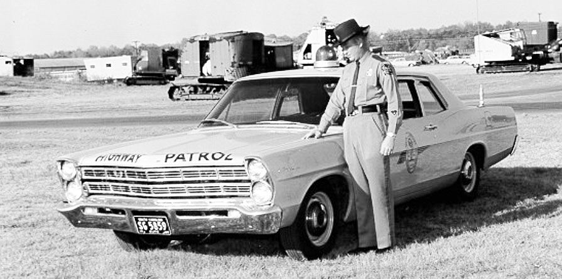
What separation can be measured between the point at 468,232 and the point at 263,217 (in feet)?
6.93

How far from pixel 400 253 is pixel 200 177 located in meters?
1.61

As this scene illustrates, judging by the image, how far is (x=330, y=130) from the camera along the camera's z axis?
7398mm

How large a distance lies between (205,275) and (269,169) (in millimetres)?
881

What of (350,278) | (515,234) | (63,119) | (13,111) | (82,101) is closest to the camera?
(350,278)

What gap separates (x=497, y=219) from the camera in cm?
820

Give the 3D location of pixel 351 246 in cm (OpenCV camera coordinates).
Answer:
(57, 86, 729)

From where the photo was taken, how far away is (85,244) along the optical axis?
7.78m

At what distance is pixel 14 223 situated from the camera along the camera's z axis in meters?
8.88

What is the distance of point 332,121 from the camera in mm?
7094

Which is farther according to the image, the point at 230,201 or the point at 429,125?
the point at 429,125

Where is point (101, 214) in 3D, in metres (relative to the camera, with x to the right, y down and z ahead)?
(-1.36, 0.57, 6.84)

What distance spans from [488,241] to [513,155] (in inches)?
238

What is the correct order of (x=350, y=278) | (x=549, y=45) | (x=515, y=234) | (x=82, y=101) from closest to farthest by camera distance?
(x=350, y=278) < (x=515, y=234) < (x=82, y=101) < (x=549, y=45)

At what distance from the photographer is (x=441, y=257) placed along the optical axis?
6.48 m

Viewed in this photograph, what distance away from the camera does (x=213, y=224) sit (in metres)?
6.38

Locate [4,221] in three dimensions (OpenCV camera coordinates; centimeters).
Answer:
(-277, 82, 904)

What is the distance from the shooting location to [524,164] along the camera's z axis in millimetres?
11812

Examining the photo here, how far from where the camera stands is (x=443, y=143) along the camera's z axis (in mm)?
8383

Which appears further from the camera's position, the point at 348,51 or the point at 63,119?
the point at 63,119

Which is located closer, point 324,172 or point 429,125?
point 324,172

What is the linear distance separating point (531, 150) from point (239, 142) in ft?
24.8

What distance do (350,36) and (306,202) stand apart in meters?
1.31
